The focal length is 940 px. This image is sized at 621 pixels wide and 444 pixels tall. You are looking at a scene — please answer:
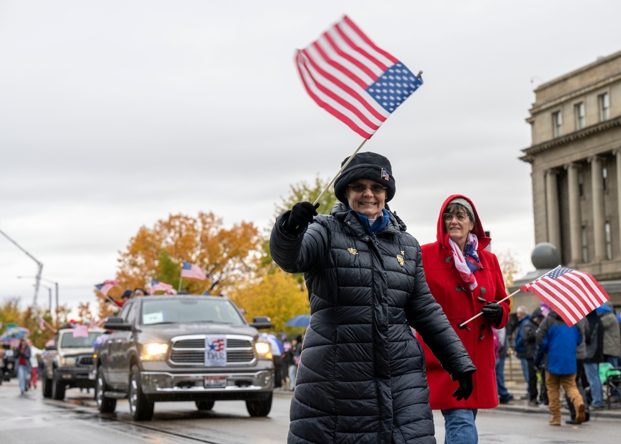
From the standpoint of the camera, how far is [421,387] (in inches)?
193

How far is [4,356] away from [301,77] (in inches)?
1810

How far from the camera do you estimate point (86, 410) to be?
709 inches

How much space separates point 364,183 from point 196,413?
476 inches

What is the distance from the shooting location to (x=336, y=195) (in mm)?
5242

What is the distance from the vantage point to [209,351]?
14016 mm

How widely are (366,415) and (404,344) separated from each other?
1.44 feet

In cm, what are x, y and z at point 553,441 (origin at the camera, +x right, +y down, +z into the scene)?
(274, 248, 1062)

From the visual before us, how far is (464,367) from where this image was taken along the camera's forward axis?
5125mm

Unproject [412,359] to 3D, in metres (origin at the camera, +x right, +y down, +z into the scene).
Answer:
(0.53, 0.72, 4.91)

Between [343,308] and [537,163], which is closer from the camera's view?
[343,308]

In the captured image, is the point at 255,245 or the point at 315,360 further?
the point at 255,245

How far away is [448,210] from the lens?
6.76 metres

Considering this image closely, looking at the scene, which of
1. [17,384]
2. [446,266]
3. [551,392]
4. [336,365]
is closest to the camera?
[336,365]

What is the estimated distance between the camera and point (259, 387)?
14.3m

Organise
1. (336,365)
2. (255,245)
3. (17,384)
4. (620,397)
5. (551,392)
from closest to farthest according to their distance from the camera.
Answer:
(336,365) → (551,392) → (620,397) → (17,384) → (255,245)

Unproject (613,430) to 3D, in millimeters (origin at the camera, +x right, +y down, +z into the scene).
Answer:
(3924, 2692, 12188)

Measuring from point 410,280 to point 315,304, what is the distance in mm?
550

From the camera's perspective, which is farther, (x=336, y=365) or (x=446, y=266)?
(x=446, y=266)

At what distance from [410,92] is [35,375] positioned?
39.0 m

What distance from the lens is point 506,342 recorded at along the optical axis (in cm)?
1814

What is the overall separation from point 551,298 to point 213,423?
684 cm

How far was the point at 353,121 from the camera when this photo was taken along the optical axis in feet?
17.7
